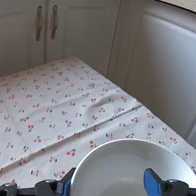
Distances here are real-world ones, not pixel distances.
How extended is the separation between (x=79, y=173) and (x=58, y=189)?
0.088 feet

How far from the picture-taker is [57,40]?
759mm

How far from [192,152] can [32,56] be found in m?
0.674

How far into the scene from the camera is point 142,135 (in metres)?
0.349

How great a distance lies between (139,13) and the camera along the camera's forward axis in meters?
0.787

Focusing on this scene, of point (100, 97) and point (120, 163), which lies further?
point (100, 97)

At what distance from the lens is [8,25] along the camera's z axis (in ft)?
1.939

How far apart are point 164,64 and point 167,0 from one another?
0.285m

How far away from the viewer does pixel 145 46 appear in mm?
821

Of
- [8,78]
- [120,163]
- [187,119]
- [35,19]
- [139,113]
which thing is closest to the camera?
[120,163]

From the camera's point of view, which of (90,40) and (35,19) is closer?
(35,19)

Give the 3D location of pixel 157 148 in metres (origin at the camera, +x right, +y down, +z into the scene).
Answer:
(0.053, 0.044, 0.154)

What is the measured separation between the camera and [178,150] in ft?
1.060

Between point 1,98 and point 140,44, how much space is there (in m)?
0.662

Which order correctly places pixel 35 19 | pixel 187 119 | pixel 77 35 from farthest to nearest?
pixel 77 35 > pixel 187 119 > pixel 35 19

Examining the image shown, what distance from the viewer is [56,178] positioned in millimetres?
260

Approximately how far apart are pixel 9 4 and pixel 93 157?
64.2cm

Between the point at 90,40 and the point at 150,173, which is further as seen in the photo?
the point at 90,40

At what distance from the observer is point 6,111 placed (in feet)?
1.208

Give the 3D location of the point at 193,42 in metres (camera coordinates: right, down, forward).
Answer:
(0.358, -0.229, 0.626)

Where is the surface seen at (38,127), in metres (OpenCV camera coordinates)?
(-0.116, 0.055, 0.343)

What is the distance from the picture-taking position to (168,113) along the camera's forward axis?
82.7 cm

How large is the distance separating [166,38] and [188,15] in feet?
0.477
